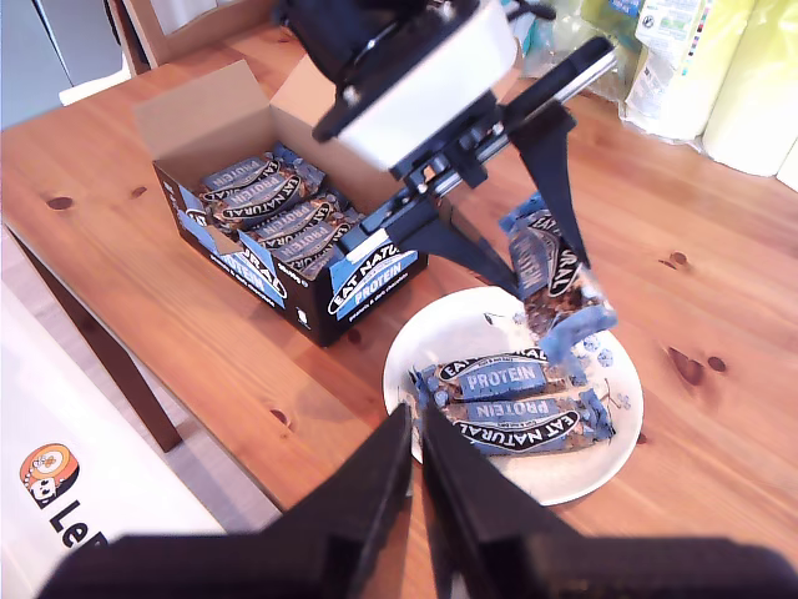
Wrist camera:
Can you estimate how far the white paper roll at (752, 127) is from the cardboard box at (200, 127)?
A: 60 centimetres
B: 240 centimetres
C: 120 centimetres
A: 60 centimetres
